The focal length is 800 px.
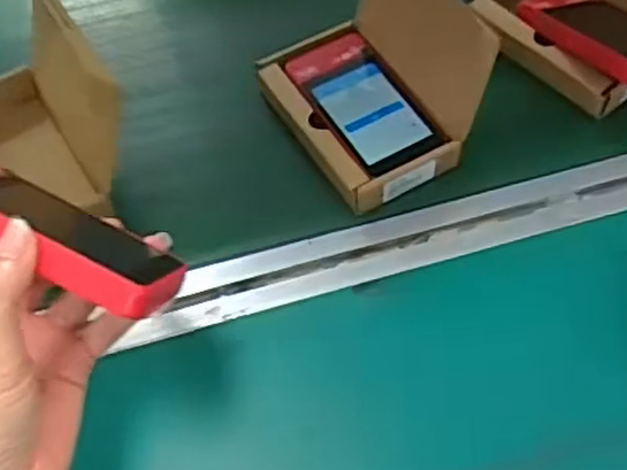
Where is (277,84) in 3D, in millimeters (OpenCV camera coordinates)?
(-24, -103, 548)

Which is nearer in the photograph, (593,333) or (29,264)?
(29,264)

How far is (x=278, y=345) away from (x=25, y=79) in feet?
0.873

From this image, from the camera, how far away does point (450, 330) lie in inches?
19.67

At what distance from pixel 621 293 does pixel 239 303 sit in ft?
0.773

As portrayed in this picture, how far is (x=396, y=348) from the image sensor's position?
1.627 ft

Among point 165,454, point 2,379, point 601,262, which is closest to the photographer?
point 2,379

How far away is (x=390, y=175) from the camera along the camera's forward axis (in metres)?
0.502

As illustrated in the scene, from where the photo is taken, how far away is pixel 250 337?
46.9 centimetres

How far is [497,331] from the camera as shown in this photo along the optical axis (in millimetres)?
500

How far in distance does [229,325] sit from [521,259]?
187mm

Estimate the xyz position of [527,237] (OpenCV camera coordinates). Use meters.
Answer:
(0.135, 0.001, 0.496)

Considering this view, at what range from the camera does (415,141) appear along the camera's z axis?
522 mm

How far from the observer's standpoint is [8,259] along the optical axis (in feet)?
1.065

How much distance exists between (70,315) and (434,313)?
8.65 inches

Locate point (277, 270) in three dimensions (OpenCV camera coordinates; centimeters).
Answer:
(-2.2, 2.2, 50.4)

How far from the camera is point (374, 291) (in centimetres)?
49.5

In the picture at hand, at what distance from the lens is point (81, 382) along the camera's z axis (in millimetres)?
380

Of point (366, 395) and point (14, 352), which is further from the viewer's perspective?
point (366, 395)

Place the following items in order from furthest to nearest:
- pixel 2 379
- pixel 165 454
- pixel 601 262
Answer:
pixel 601 262 → pixel 165 454 → pixel 2 379

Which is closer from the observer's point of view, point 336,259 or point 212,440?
point 212,440

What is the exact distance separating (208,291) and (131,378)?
0.081m

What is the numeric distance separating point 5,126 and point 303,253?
9.18 inches
